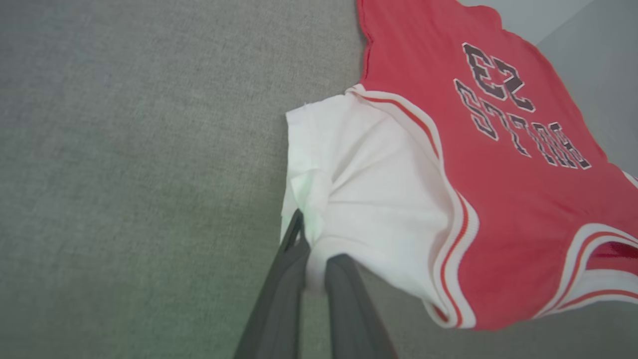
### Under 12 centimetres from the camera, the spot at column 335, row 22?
No.

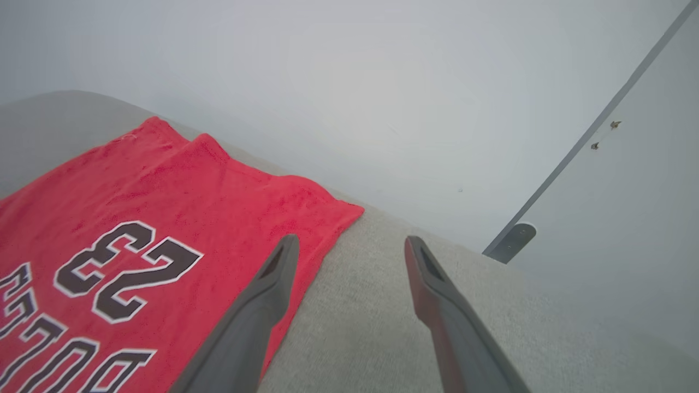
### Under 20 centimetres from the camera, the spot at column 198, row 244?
No.

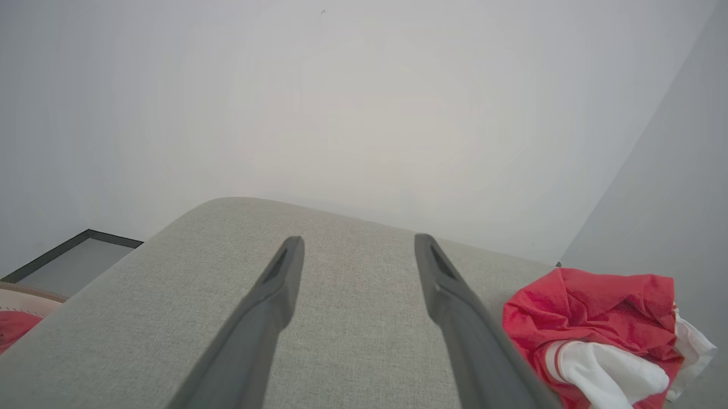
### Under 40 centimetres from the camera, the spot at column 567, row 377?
Yes.

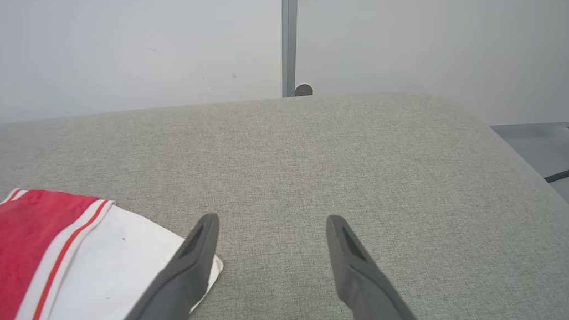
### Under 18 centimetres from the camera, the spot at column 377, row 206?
No.

